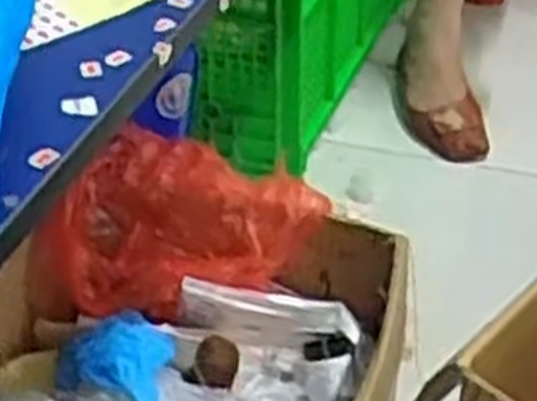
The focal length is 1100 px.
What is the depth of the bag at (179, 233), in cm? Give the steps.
Edge pixels: (48, 215), (330, 214)
True size ≈ 24.2 cm
Apparent size = √((330 − 48)² + (215 − 214)²) = 282 px
Depth = focal length × true size ÷ apparent size = 1100 × 24.2 ÷ 282 = 94.4 cm
